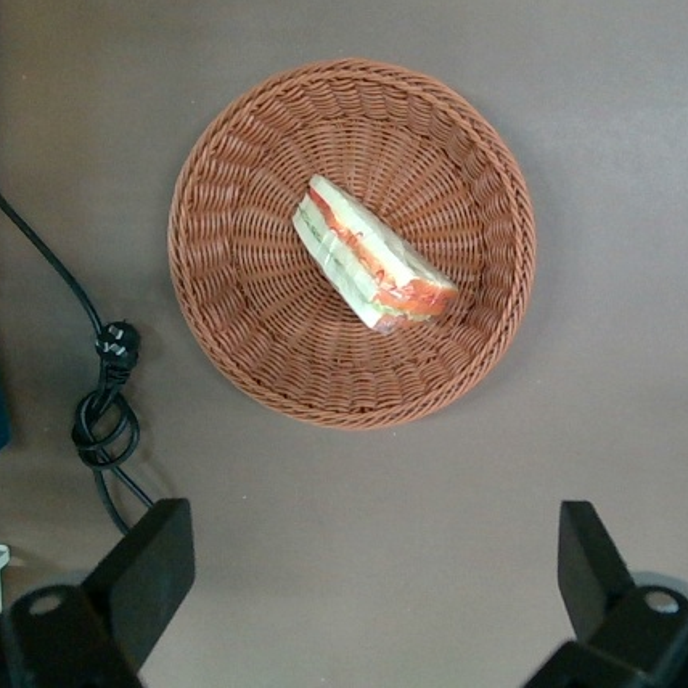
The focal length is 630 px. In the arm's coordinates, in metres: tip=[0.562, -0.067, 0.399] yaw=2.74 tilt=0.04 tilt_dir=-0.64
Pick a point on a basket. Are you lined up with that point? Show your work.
Basket: pixel (375, 126)
Spot straight below the gripper: (423, 317)
Error right in the picture: about -0.041 m
Error up in the picture: about 0.149 m
Picture right, in the arm's axes = (cos(yaw), sin(yaw)) = (cos(2.74), sin(2.74)) = (-0.920, 0.391)
Picture up, in the arm's axes = (-sin(yaw), cos(yaw)) = (-0.391, -0.920)
Move = error right * picture right + error up * picture up = -0.041 * (-0.920, 0.391) + 0.149 * (-0.391, -0.920) = (-0.021, -0.153) m
Target = tip + move = (0.562, -0.067) + (-0.021, -0.153) = (0.541, -0.220) m
Distance to move = sqrt((-0.021)^2 + (-0.153)^2) = 0.154 m
Lined up (within 0.02 m)? 0.154 >= 0.02, so no
